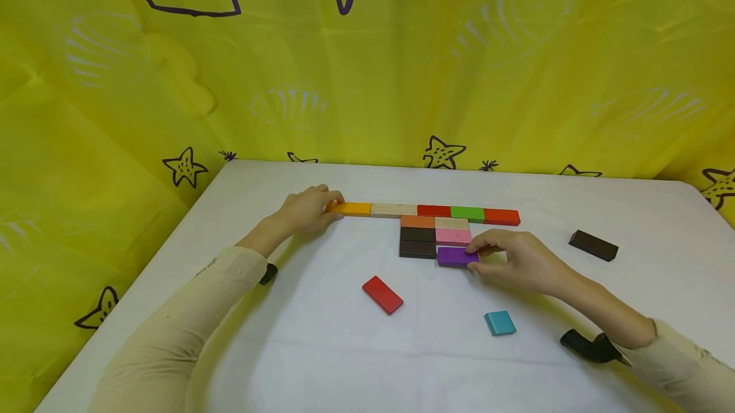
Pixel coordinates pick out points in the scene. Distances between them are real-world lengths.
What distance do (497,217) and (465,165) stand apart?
0.155 metres

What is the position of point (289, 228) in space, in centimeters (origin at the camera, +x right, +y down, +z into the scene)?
(-11.2, 3.6, 41.5)

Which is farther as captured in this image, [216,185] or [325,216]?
[216,185]

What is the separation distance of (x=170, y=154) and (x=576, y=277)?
2.409 ft

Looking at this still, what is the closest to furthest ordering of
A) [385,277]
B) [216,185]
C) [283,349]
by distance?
[283,349] → [385,277] → [216,185]

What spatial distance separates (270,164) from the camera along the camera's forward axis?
25.67 inches

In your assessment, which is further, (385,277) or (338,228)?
(338,228)

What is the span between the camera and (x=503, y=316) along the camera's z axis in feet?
1.229

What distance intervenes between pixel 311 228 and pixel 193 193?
0.363 m

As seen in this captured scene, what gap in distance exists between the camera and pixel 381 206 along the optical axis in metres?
0.530

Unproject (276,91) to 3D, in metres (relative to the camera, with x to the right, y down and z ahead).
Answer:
(-0.156, -0.231, 0.490)

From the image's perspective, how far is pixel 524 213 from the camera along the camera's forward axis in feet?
1.629

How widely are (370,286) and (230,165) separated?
0.478 metres

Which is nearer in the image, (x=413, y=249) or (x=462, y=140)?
(x=413, y=249)

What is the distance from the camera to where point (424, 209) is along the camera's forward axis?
0.514 m

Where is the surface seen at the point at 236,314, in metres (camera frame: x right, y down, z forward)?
(-0.189, 0.178, 0.404)

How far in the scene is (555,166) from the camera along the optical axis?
0.554 m

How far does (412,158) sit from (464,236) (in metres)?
0.227

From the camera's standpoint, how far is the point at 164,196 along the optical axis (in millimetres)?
554

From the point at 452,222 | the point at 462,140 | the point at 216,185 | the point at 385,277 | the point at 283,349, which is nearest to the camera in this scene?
the point at 283,349

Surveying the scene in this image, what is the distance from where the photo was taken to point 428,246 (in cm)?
46.1

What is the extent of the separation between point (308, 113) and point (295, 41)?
140 mm

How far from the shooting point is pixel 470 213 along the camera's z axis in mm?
498
